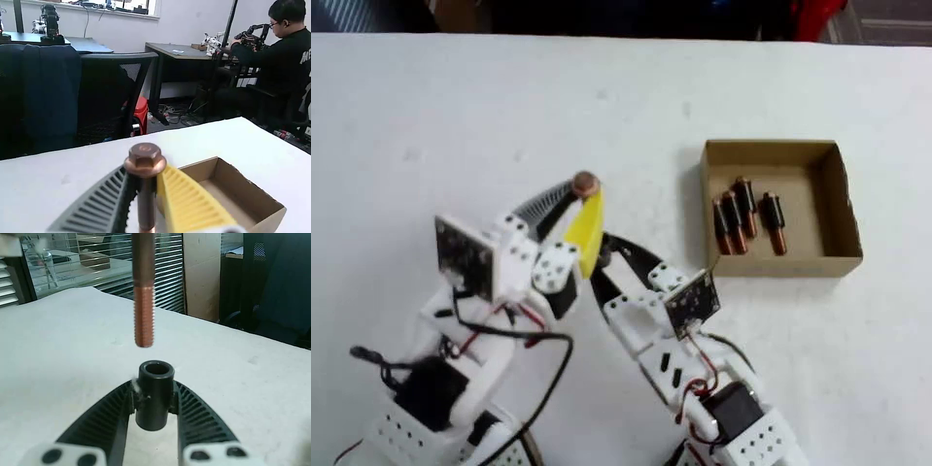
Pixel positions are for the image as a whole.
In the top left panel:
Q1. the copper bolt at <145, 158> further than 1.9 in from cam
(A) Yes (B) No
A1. A

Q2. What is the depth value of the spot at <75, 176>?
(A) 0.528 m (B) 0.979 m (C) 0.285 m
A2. A

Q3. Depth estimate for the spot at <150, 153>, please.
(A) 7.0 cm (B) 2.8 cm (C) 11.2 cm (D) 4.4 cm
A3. C

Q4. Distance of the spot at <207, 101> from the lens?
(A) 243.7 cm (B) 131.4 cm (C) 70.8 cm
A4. A

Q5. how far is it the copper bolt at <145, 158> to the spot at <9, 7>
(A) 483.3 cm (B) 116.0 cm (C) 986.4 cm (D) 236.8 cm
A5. D

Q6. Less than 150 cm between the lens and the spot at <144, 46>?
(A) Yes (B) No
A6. B

